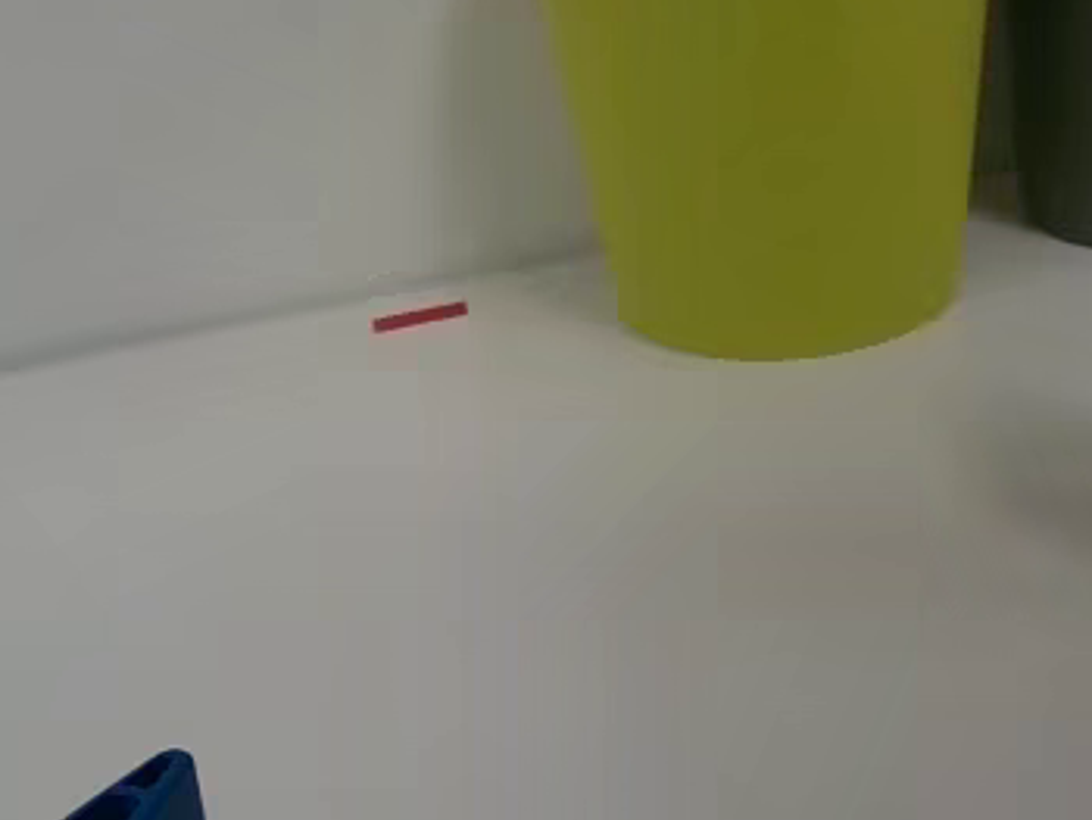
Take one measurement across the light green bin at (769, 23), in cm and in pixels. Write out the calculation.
True span ≈ 16.7 cm
Edge pixels: (565, 77), (985, 17)
Apparent span = √((985 − 565)² + (77 − 17)²) = 424 px
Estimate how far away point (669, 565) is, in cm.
38.3
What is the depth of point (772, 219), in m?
0.473
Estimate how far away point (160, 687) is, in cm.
35.8
